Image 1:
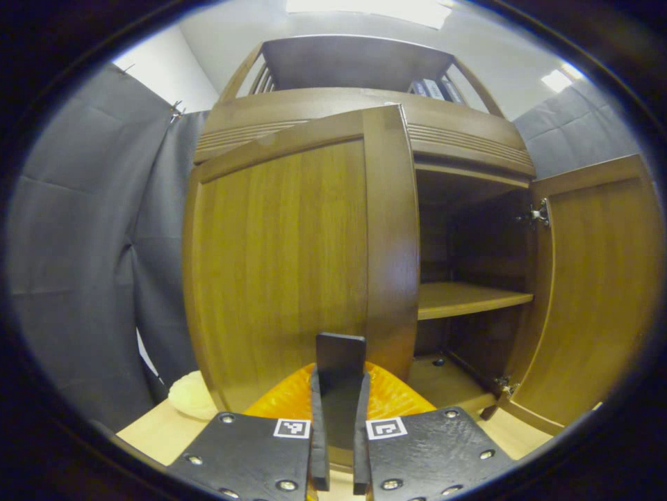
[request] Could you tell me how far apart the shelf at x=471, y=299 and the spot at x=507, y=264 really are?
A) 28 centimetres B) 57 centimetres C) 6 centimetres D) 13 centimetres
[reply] D
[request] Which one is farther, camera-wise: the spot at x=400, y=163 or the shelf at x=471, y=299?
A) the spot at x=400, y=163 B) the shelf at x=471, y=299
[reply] B
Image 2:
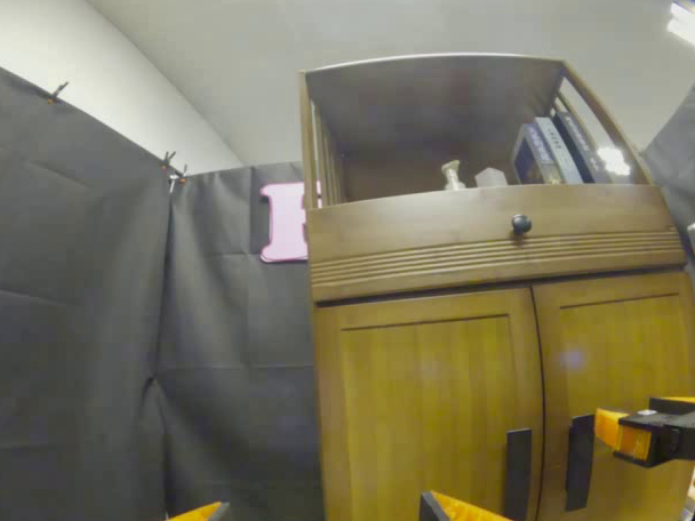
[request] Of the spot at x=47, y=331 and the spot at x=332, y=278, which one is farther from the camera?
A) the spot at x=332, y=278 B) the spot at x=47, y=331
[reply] B
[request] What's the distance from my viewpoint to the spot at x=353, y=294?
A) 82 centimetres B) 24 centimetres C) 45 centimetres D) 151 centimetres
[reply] C
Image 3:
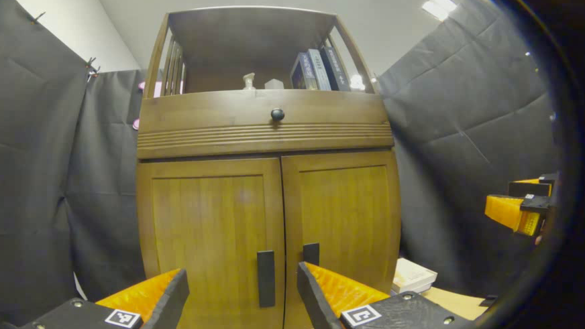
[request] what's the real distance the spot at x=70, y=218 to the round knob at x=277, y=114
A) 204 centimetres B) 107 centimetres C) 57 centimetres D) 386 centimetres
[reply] B
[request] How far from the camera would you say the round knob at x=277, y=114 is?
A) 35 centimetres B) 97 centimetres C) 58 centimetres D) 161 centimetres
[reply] A
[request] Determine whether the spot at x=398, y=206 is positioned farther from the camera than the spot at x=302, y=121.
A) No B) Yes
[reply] B
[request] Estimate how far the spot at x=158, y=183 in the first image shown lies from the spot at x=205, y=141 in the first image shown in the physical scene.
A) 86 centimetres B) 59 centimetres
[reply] A
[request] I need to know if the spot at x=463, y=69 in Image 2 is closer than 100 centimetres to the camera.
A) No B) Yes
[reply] B
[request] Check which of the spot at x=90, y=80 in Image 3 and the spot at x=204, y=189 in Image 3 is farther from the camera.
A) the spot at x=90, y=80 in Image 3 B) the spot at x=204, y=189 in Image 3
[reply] A
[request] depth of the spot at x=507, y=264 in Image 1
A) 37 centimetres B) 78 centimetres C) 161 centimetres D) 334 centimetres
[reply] A
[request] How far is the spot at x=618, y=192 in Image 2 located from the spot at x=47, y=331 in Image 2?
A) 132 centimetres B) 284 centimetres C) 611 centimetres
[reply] A
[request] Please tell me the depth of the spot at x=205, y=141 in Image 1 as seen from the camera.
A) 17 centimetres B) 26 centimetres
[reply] B
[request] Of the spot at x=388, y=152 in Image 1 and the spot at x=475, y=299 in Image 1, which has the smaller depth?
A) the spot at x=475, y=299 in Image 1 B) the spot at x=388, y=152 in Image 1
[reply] B
